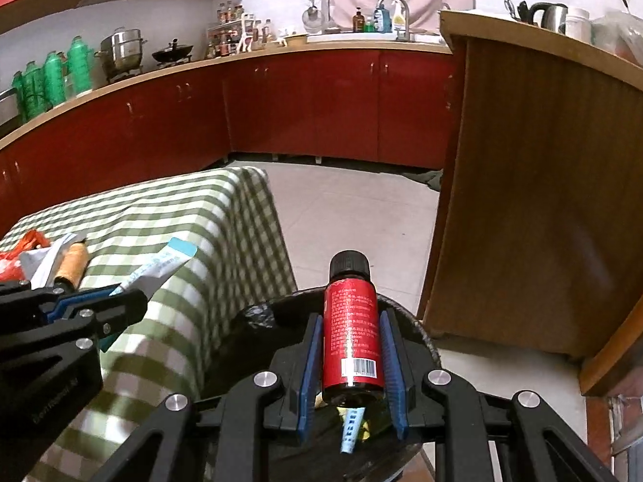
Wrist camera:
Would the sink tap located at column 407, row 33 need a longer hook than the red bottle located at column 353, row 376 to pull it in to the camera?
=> yes
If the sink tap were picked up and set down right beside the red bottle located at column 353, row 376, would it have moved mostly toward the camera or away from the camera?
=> toward the camera
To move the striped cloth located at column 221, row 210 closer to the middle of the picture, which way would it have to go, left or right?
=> right
